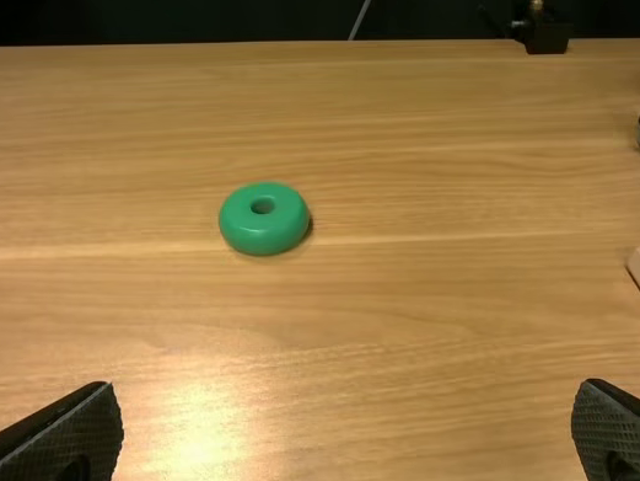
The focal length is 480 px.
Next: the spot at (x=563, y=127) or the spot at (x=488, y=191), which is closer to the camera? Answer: spot at (x=488, y=191)
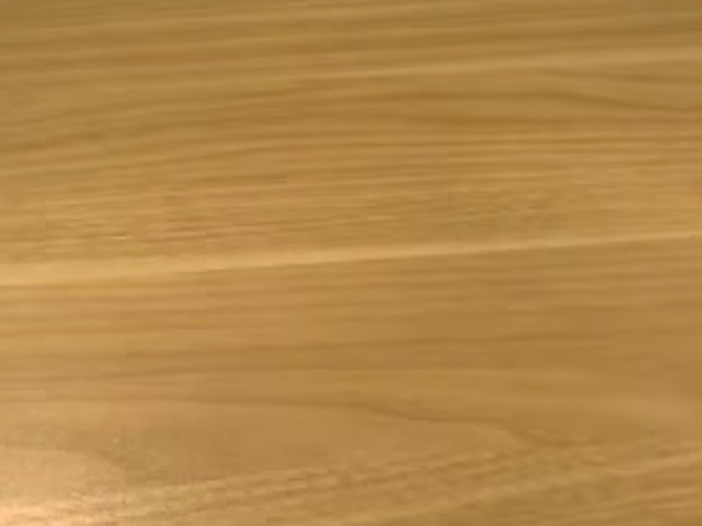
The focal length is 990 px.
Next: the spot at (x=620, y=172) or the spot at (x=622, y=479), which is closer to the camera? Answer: spot at (x=622, y=479)
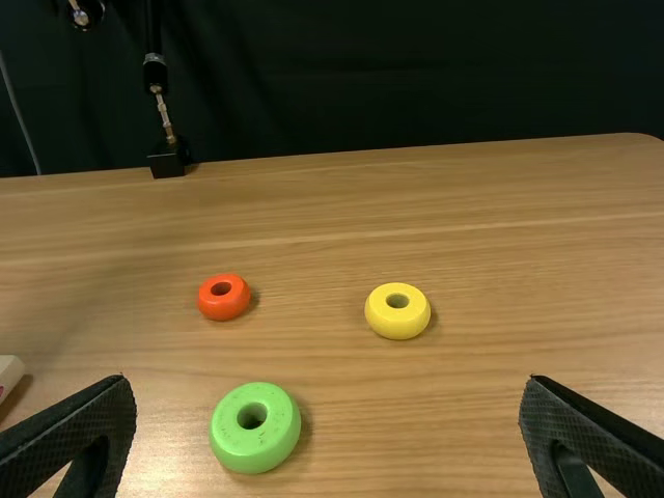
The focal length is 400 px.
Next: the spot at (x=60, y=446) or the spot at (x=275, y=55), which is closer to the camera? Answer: spot at (x=60, y=446)
